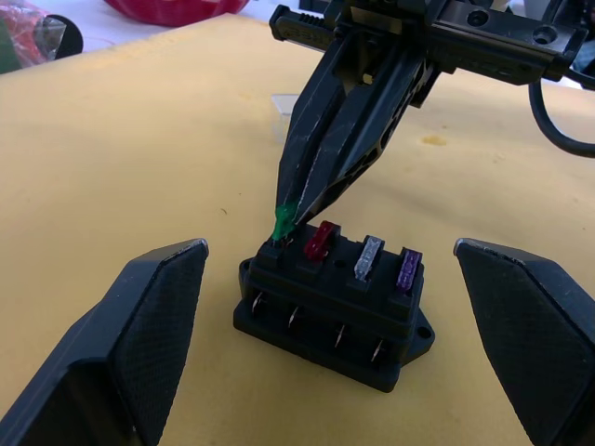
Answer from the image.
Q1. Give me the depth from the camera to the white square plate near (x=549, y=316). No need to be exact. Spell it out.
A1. Not visible.

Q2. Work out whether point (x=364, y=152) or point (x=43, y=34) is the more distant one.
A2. Point (x=43, y=34).

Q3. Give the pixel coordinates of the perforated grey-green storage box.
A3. No perforated grey-green storage box in view.

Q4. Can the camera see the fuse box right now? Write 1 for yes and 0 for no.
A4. 1

